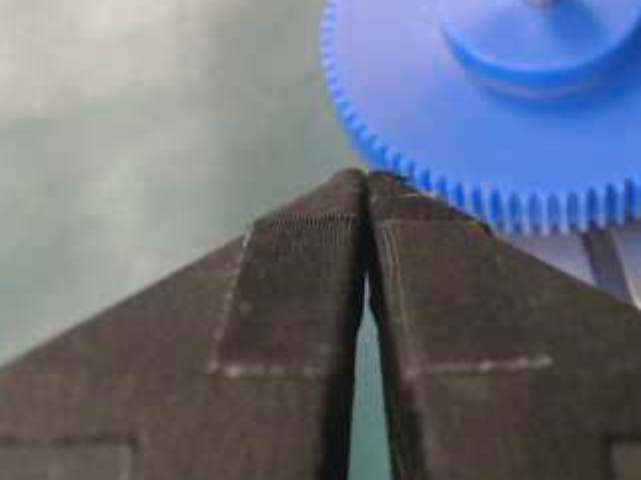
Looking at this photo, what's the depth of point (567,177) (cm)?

30.2 cm

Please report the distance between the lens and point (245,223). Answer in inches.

14.6 in

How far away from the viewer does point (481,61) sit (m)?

0.313 m

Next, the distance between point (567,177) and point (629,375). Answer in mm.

213 mm

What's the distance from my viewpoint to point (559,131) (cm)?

30.9 cm

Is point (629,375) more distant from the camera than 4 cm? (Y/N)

Y

